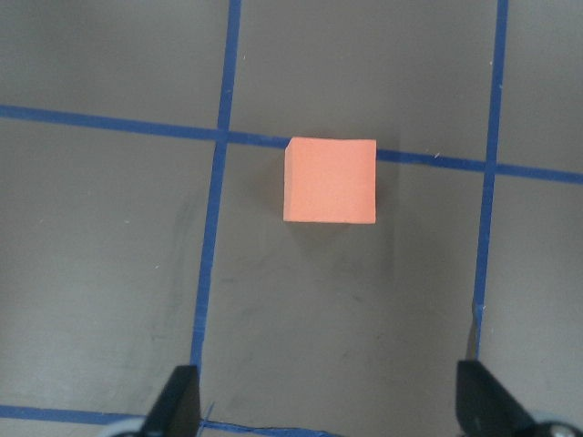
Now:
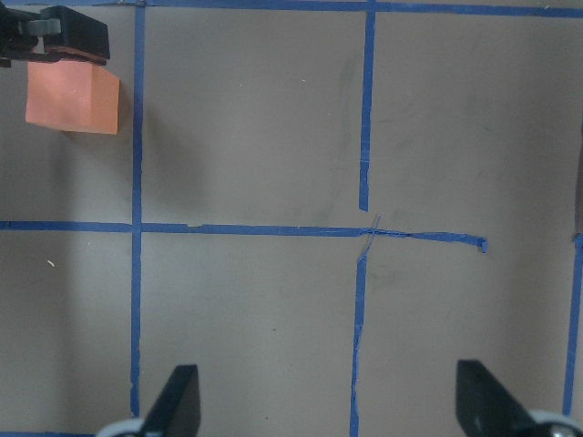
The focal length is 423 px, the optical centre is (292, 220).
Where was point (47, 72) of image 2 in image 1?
out of view
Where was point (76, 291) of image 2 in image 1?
out of view
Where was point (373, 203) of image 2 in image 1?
[207, 384]
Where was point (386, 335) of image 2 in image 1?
out of view
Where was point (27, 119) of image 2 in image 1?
out of view
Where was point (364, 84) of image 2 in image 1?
[207, 230]
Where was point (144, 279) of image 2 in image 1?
out of view
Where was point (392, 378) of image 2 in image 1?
out of view
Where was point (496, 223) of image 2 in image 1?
[365, 416]
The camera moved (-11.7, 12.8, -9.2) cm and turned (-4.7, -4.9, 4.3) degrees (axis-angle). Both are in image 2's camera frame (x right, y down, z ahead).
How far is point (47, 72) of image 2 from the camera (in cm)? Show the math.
Match in image 1: out of view, so can't triangulate
Estimated depth ≈ 38.8 cm
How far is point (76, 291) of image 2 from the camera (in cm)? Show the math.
Match in image 1: out of view, so can't triangulate
Estimated depth ≈ 46.0 cm
